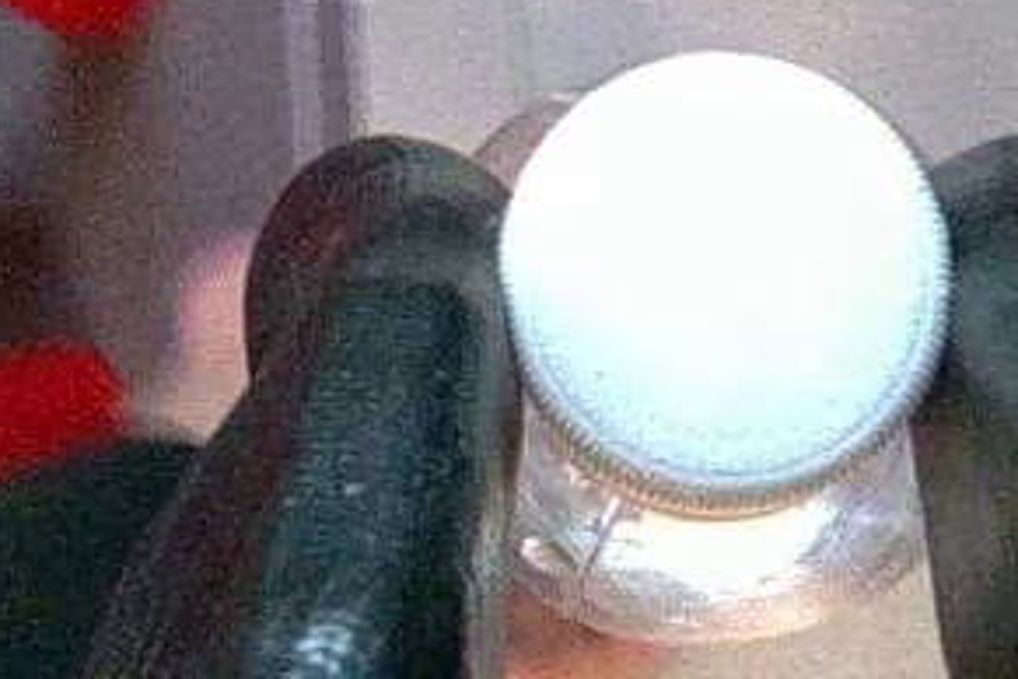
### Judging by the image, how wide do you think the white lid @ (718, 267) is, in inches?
about 1.0 inches

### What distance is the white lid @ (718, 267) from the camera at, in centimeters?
about 8.6 centimeters

